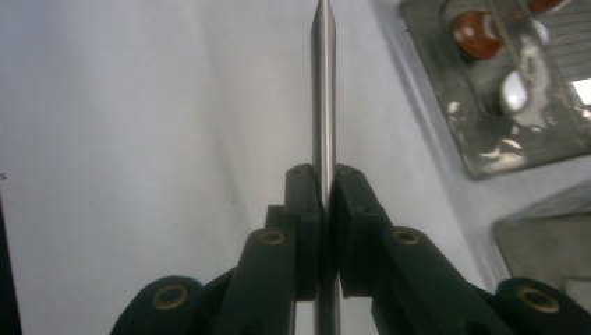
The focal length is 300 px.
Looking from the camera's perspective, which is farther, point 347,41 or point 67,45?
point 347,41

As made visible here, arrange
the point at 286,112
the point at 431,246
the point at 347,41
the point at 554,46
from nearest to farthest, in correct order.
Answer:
the point at 431,246 < the point at 286,112 < the point at 347,41 < the point at 554,46

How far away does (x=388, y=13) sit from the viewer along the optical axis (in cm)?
23.2

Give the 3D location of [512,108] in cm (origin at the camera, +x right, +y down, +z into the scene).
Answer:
(15.8, -4.4, 21.8)

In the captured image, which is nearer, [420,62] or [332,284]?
[332,284]

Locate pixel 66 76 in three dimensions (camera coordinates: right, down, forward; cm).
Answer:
(-12.1, -4.9, 15.9)

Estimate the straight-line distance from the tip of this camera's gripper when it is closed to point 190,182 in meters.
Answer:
0.083

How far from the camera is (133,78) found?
0.168 meters

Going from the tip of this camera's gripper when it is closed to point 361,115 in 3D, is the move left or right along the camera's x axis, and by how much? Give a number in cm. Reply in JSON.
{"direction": "right", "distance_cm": 3.6}

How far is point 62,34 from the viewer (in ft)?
0.537

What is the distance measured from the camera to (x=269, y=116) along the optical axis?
18.5 centimetres

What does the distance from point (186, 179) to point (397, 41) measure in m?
0.183

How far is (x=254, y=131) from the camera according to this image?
18.0 centimetres

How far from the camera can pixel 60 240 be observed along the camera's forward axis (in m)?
0.141

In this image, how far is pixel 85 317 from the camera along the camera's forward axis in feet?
0.450

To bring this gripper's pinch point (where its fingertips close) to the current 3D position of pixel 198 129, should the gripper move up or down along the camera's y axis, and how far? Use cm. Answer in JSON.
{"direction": "up", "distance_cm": 3.1}

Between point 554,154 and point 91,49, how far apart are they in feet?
0.844

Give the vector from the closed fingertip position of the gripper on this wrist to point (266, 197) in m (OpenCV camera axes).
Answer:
(-0.025, 0.008, 0.061)

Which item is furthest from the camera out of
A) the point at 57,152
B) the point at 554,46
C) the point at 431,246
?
the point at 554,46

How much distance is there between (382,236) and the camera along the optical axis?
2.80 inches

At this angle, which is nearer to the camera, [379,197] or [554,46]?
[379,197]

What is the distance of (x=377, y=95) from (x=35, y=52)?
0.201 meters

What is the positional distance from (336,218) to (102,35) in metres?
0.171

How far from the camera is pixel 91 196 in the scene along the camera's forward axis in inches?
5.87

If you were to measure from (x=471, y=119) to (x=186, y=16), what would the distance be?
19.5 cm

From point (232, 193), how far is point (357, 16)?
16.1cm

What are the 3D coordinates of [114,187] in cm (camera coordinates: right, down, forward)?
(-9.1, 1.0, 15.3)
